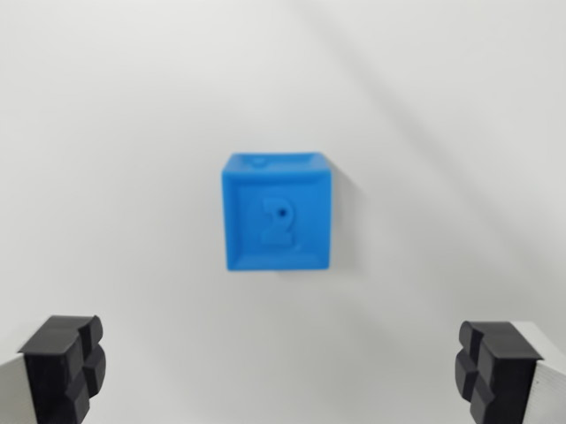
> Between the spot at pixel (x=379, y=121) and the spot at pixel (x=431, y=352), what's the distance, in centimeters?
15.7
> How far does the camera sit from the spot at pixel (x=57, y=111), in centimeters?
25.2
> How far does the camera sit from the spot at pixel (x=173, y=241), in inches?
10.8
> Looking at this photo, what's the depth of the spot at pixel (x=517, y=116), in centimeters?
25.4
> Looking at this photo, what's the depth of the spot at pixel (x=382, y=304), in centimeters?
28.8
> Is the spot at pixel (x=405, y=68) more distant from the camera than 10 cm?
Yes.
